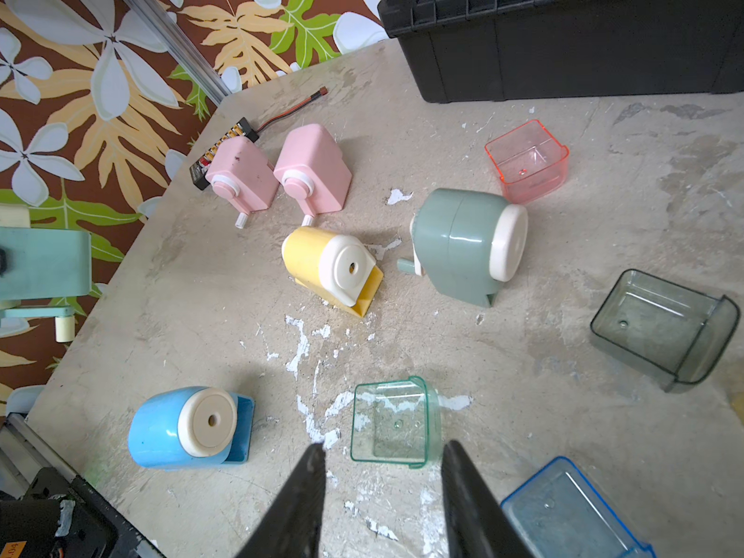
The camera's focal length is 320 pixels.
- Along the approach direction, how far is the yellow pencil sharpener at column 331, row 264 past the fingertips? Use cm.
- Close to 16.1 cm.
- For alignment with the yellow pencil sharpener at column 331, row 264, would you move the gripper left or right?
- I'd say left.
